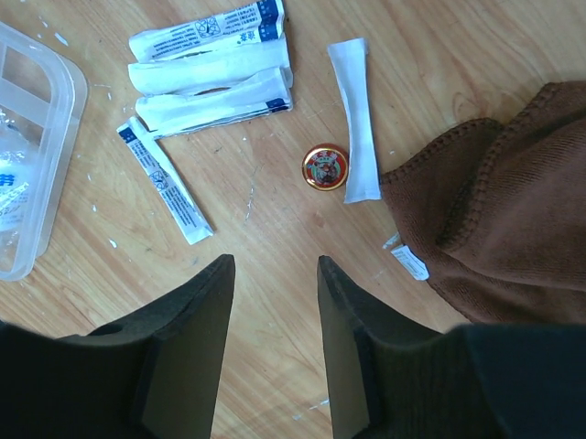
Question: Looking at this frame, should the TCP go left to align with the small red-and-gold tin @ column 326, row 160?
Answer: No.

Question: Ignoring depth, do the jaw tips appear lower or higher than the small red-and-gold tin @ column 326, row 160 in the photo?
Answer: Lower.

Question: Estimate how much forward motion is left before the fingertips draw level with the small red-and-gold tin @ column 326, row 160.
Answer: Approximately 2.6in.

